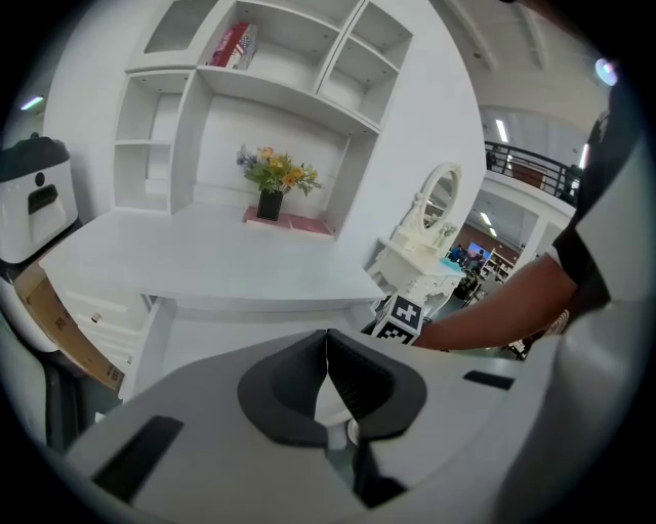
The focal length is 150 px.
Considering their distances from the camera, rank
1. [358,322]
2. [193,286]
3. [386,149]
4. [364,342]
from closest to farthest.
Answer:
[364,342], [193,286], [358,322], [386,149]

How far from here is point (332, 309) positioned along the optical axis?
51.4 cm

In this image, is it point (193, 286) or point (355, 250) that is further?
point (355, 250)

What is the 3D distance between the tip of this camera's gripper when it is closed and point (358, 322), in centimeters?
43.5

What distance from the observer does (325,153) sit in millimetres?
698

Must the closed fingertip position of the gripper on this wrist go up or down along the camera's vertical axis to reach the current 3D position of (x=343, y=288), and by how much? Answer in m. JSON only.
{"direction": "down", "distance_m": 0.030}

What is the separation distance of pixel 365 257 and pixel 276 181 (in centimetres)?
91.8

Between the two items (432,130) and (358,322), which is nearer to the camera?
(358,322)

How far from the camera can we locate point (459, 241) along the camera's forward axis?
17.176 feet

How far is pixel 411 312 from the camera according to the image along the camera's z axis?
0.242 m

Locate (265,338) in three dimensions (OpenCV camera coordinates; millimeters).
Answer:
(-149, 197, 344)

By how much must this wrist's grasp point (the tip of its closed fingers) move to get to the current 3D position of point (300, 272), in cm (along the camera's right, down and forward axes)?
(-7.9, -1.5, 31.9)

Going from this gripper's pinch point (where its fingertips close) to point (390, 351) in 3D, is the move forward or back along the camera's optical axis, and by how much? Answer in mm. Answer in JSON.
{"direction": "back", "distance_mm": 38}

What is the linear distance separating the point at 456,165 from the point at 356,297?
4.884 feet

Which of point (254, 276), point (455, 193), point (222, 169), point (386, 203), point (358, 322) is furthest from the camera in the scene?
point (455, 193)

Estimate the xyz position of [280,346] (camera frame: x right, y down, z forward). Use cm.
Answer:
(-2.6, 5.1, 8.0)

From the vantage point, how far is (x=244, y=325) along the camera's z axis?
1.141 feet

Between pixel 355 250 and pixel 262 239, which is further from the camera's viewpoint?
pixel 355 250

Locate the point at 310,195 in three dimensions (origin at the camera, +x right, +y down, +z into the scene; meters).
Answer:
(-0.087, -0.343, 0.796)

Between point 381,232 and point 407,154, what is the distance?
0.591m

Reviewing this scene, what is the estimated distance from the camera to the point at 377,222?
3.503ft

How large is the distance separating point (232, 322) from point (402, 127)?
1.264m

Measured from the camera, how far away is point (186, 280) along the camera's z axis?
9.96 inches

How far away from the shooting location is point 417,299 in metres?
1.005

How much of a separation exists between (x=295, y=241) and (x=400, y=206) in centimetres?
89.2

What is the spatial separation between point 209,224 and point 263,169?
27.1cm

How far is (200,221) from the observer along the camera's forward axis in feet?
1.481
